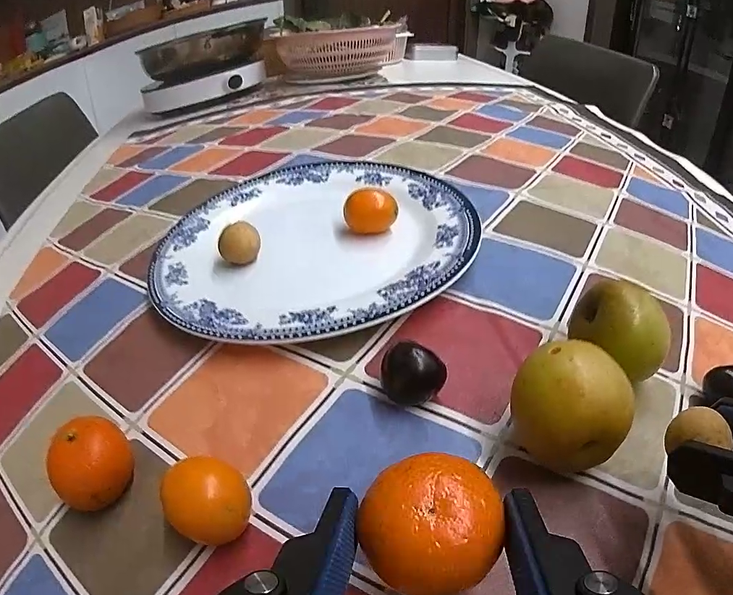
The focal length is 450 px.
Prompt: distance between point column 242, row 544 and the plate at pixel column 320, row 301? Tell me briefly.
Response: Best guess: 13.3 cm.

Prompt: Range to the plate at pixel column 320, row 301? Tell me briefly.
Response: Somewhere near 24.0 cm.

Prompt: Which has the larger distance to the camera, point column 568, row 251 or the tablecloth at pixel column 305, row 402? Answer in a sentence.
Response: Point column 568, row 251 sits farther back.

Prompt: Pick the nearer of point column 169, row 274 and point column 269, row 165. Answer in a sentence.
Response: Point column 169, row 274 sits closer.

